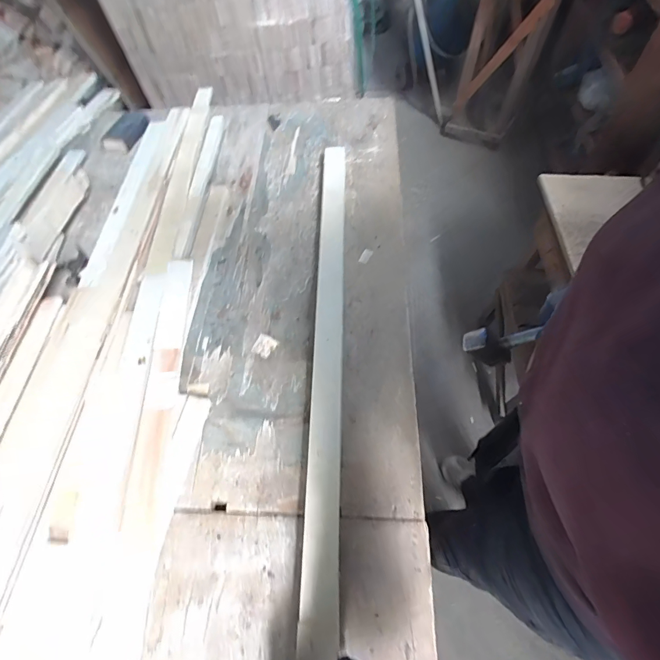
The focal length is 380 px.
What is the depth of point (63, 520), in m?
0.576
